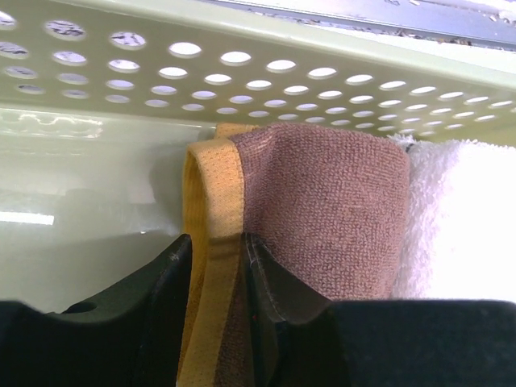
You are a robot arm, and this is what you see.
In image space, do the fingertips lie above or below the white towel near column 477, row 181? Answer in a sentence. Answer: The fingertips appear below the white towel near column 477, row 181 in the image.
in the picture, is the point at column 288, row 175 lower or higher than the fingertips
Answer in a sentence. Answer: In the picture, the point at column 288, row 175 appears higher than the fingertips.
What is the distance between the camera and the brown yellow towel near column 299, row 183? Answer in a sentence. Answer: The depth is 125 mm.
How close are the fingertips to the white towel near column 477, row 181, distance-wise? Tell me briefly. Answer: My estimate: 107 mm.
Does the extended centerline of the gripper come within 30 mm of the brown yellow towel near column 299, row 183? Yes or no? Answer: No
